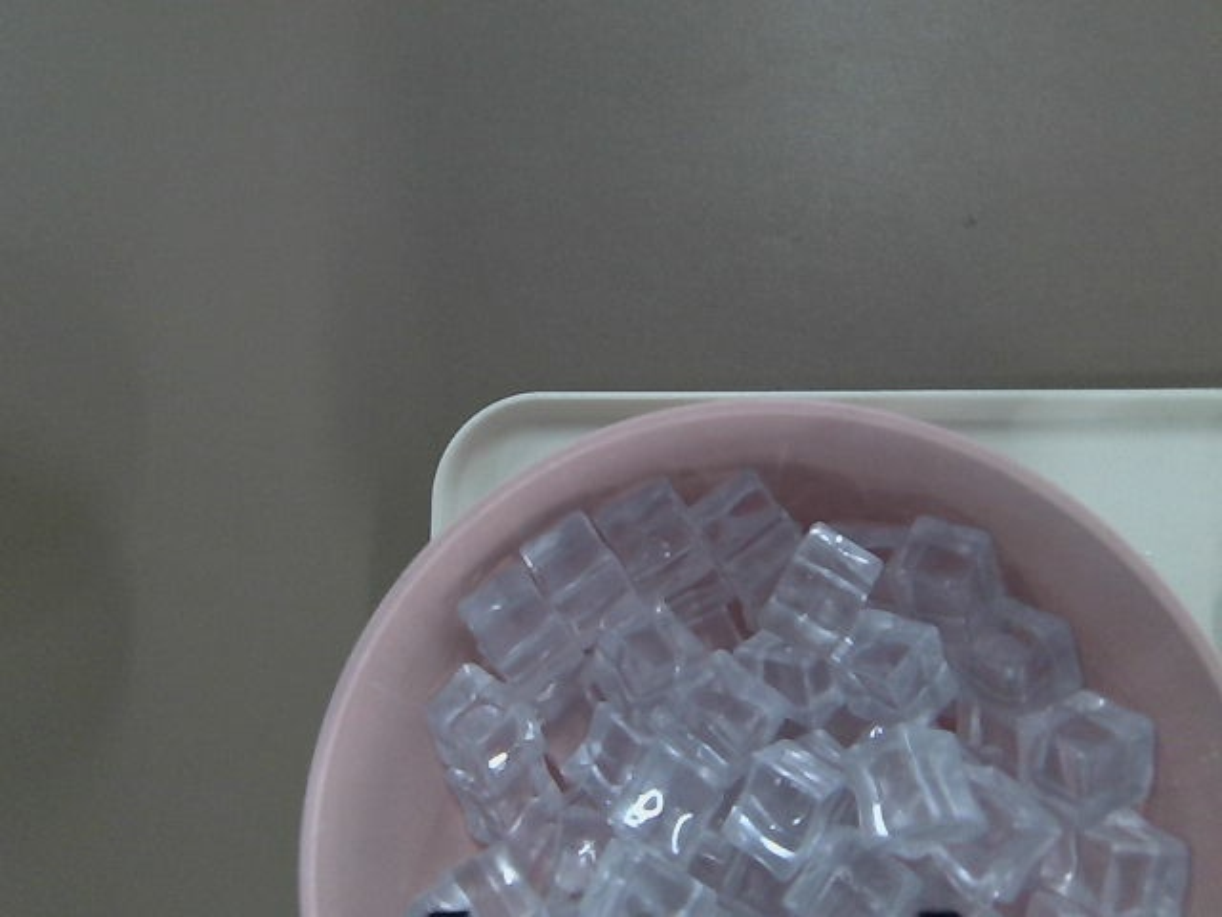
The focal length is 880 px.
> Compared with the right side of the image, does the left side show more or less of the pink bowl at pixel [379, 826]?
more
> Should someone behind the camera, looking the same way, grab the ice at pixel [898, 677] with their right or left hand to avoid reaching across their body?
right
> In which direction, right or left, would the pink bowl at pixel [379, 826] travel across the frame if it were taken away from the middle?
left
